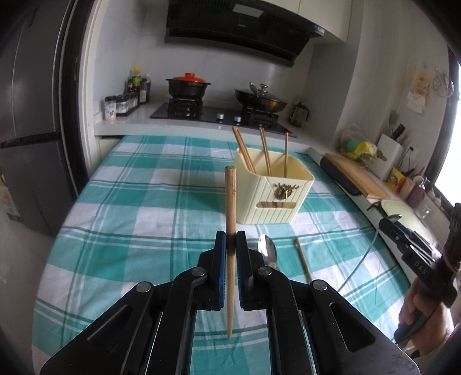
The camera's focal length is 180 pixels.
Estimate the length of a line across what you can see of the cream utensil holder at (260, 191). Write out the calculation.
Actual size: about 17.7 cm
Opposite edges: (273, 151), (275, 223)
Size in the image = sqrt((275 - 273)^2 + (223 - 151)^2) = 72 px
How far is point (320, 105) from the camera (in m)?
1.006
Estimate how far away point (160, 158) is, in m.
0.548
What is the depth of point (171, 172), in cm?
49.0
